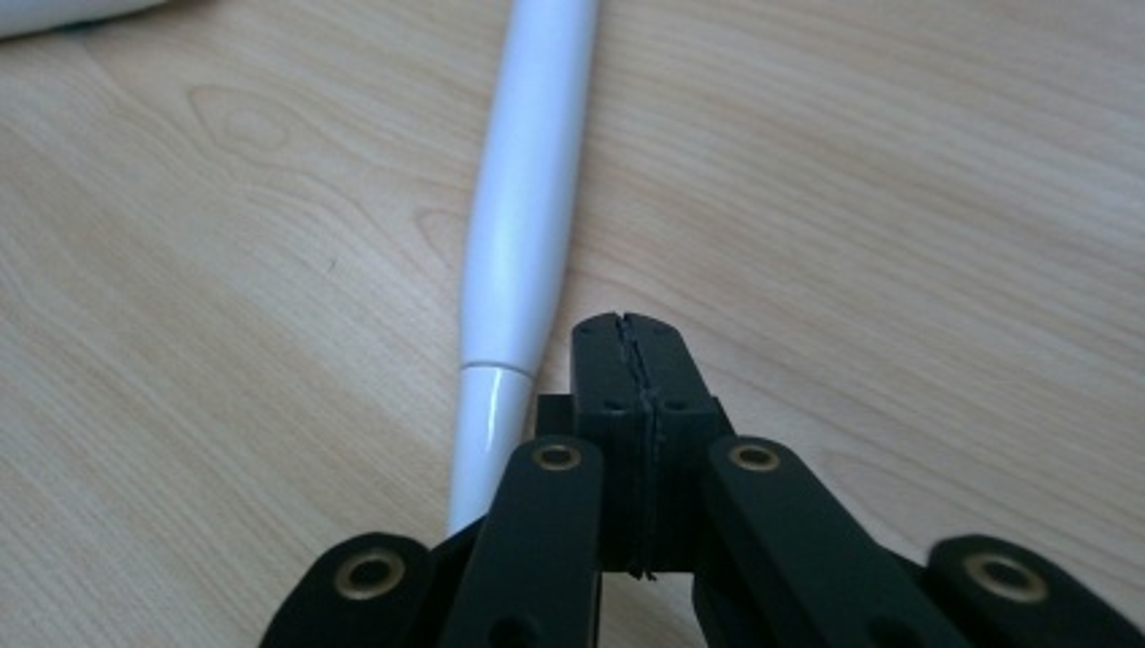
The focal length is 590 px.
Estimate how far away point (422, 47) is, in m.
0.189
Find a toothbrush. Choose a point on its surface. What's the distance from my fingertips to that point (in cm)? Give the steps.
Where the fingertips would meet: pixel (617, 357), depth ≈ 11.2 cm
Toothbrush: pixel (522, 230), depth ≈ 14.1 cm
Ahead = object depth − fingertip depth = 14.1 − 11.2 = 2.9 cm
Right of the fingertips ≈ -2.1 cm
Down from the fingertips ≈ -2.9 cm
Total distance = √(ahead² + right² + down²) = √(2.9² + (-2.1)² + (-2.9)²) = 4.6 cm
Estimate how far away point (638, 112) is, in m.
0.170
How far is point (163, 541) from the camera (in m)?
0.130
